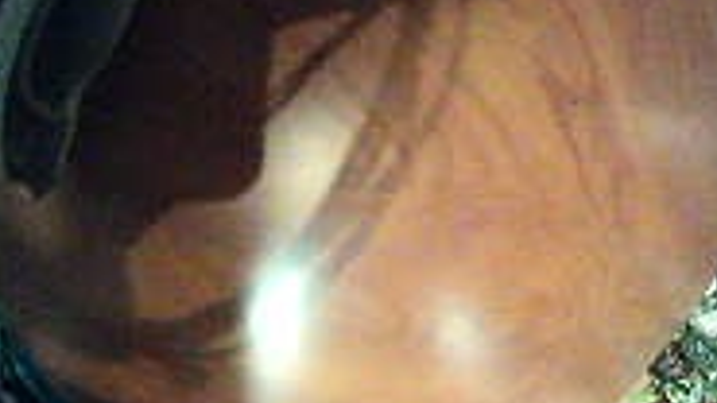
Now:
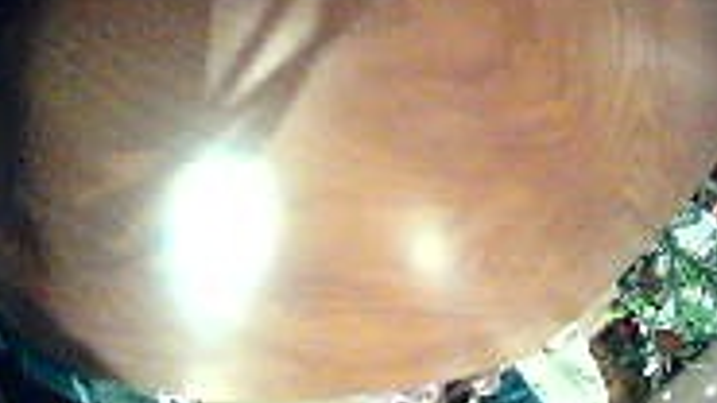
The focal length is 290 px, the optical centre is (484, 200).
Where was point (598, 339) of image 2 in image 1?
out of view
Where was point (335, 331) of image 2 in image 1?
out of view
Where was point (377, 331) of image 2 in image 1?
out of view
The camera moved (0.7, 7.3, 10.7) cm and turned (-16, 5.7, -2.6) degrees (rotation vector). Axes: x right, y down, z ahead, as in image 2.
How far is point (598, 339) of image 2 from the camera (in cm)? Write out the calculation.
Match in image 1: out of view, so can't triangulate
Depth ≈ 638.4 cm
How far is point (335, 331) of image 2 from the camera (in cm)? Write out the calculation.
Match in image 1: out of view, so can't triangulate
Depth ≈ 13.1 cm
